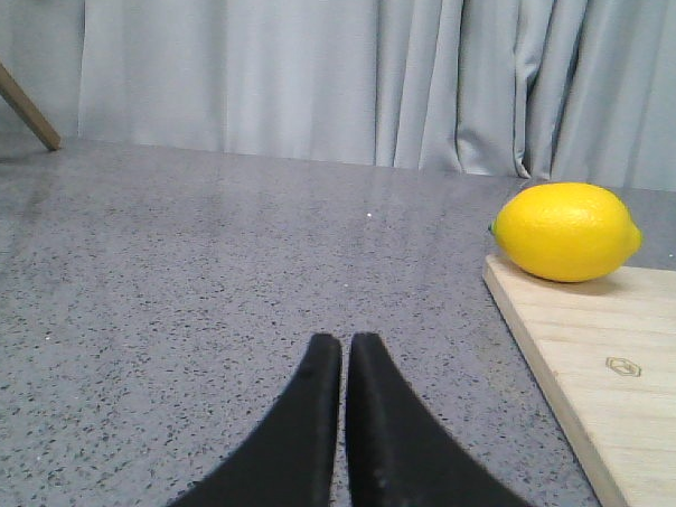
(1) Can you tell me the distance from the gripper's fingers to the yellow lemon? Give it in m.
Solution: 0.261 m.
